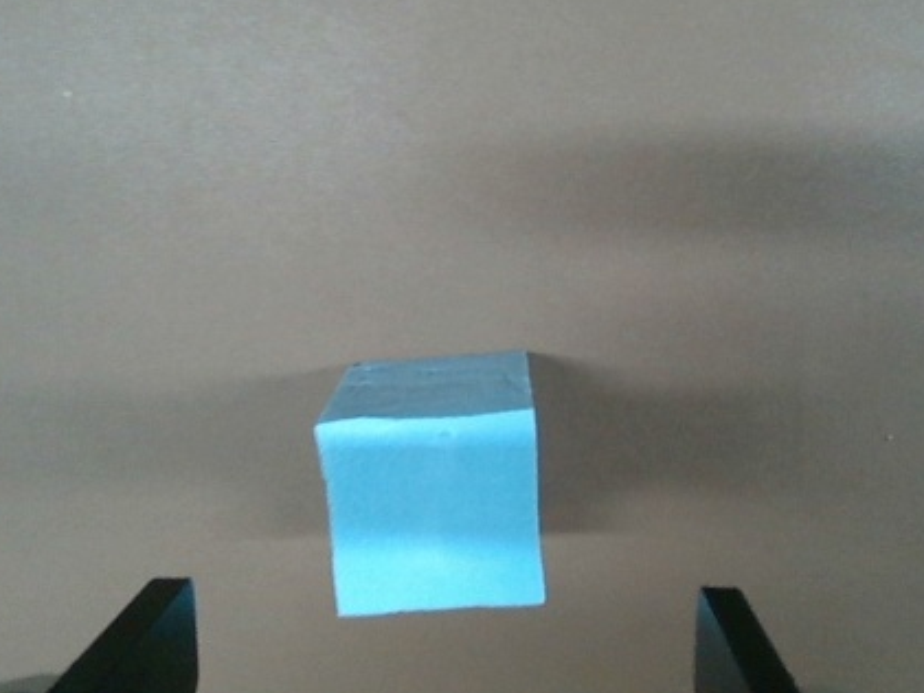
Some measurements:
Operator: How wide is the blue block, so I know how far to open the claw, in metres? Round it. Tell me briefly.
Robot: I'd estimate 0.06 meters.
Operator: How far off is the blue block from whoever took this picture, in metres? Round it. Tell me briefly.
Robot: That's 0.23 meters.
